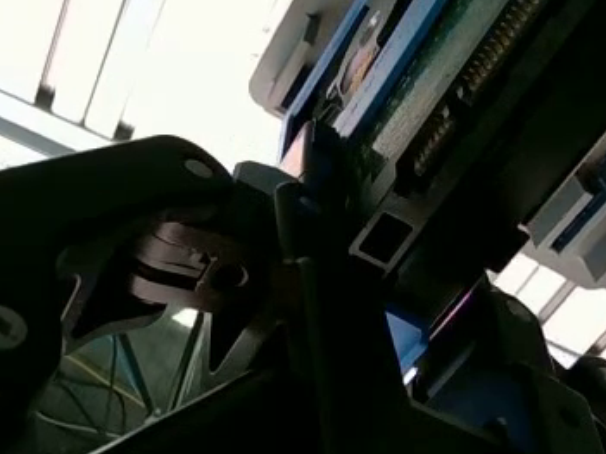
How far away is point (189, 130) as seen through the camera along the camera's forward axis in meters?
0.33

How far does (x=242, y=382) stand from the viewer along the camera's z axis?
0.09m

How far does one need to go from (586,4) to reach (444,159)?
31mm

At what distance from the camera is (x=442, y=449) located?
0.267ft

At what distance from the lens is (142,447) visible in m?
0.07

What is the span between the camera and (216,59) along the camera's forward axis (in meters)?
0.32

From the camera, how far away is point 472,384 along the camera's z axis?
0.371 feet

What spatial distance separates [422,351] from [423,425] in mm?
45

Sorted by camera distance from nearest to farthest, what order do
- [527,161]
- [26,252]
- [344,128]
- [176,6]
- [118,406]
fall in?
[26,252], [527,161], [344,128], [176,6], [118,406]

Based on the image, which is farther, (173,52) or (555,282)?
(555,282)

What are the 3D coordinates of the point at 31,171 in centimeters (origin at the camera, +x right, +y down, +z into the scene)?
(-3.7, -0.8, 9.4)

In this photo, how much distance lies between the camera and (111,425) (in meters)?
1.63

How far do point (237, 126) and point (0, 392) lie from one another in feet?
0.90

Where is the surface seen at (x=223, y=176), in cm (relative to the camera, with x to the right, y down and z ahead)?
(-1.3, -0.8, 11.5)

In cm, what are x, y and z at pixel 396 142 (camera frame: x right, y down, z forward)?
(1.6, -1.5, 12.1)

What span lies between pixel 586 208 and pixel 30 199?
272mm

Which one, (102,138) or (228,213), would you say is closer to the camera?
(228,213)

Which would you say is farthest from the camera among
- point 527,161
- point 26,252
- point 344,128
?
point 344,128

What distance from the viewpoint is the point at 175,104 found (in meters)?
0.33

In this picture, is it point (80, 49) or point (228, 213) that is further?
point (80, 49)

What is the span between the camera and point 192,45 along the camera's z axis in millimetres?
312

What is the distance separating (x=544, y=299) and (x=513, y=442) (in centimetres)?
29.0

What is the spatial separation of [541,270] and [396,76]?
0.816ft
